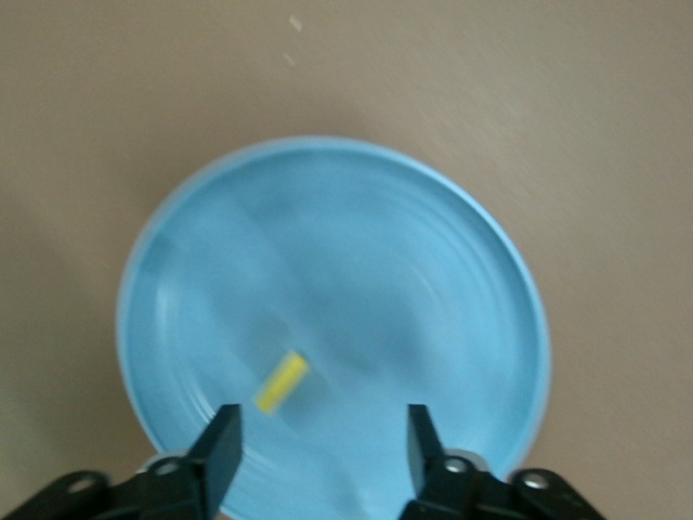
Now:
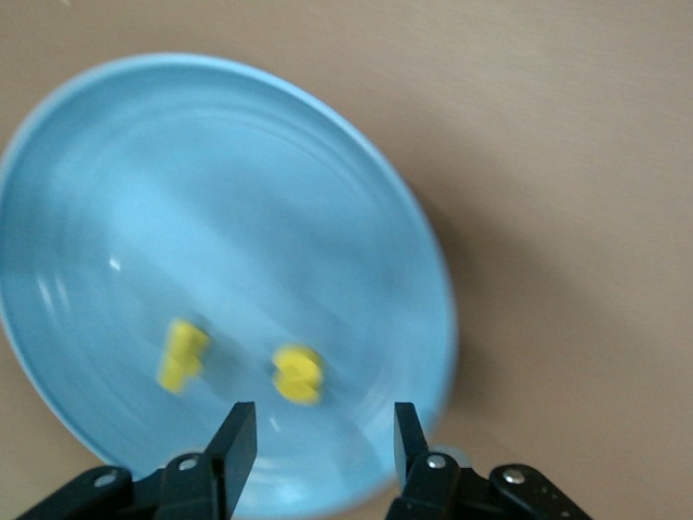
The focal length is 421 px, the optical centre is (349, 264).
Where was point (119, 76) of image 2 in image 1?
[331, 149]
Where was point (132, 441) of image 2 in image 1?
hidden
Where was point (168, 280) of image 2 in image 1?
[284, 315]
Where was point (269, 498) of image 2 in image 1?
out of view
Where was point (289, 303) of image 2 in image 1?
[389, 363]
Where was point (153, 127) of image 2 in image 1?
[329, 190]
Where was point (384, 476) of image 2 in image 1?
out of view
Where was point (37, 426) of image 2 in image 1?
[73, 410]
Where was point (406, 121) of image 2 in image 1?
[536, 252]
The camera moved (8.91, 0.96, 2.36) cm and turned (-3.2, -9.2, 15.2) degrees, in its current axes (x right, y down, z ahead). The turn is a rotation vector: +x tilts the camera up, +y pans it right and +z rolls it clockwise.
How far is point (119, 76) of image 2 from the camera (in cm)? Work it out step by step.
In image 1: (331, 149)
Lens distortion: small
Without the rotation = (331, 149) rotated by (3.2, 9.2, -15.2) degrees = (365, 123)
Disparity in x = 365 - 119 = 246 px
Pixels from centre = 365 - 349 = 16 px
Depth = (focal length * move right - pixels from centre * move ahead) / disparity = (421 * 8.91 - 16 * 2.36) / 246 = (3751.11 - 37.76) / 246 = 3713.35 / 246 = 15.1 cm
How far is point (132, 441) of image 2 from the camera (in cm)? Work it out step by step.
In image 1: hidden, so can't triangulate
Depth ≈ 20.4 cm
